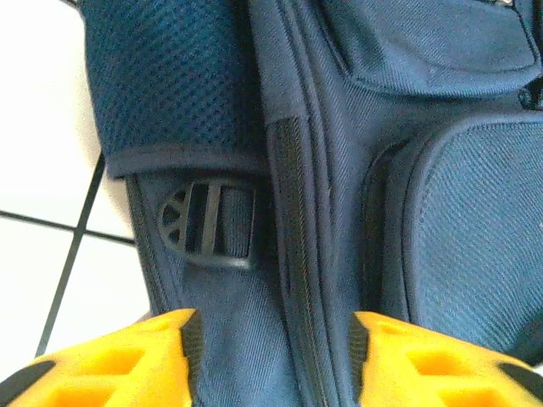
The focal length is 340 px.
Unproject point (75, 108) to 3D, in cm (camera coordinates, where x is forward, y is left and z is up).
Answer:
(15.3, 8.9, 4.5)

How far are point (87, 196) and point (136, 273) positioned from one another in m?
0.044

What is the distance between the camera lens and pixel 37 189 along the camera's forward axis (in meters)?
0.143

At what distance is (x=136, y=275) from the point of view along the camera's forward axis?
6.54 inches

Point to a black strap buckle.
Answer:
(208, 225)

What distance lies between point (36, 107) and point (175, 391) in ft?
0.445

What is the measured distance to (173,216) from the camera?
117mm

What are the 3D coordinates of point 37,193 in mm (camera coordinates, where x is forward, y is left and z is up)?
(143, 100, 5)

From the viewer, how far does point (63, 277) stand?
5.82 inches

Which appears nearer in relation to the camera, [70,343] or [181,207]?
[181,207]

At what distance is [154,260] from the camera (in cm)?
11.9

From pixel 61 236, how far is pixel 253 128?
10.0cm

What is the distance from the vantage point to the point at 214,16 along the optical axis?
115 millimetres

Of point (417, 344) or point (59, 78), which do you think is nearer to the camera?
point (417, 344)

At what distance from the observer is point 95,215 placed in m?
0.156

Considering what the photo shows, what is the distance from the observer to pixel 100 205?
0.158 metres
